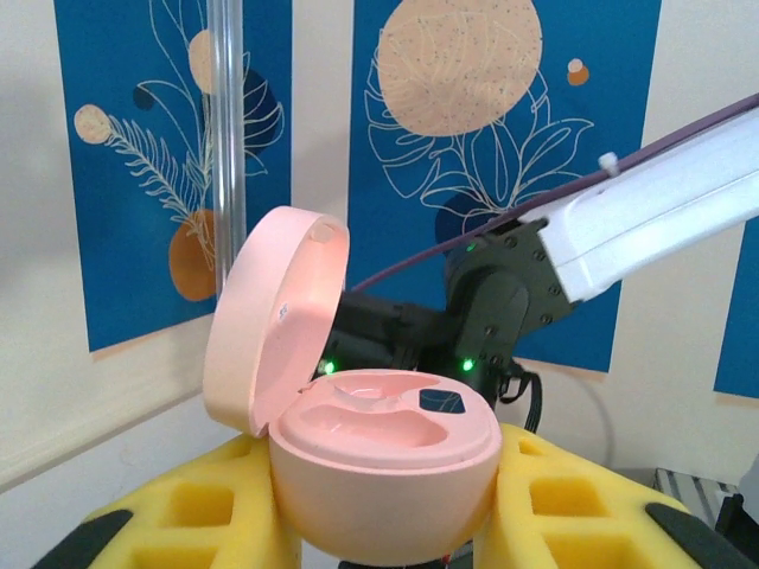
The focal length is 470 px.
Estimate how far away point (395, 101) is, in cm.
71.0
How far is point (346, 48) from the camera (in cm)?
72.7
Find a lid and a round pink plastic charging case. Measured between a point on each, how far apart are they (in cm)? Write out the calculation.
Lid: at (246, 355), depth ≈ 6.7 cm
Round pink plastic charging case: at (386, 480), depth ≈ 6.1 cm
Difference across the image ≈ 2.5 cm
Depth difference = 6.7 − 6.1 = 0.6 cm
Distance = √(difference across the image² + depth difference²) = √(2.5² + 0.6²) = 2.6 cm
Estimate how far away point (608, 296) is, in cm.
63.1
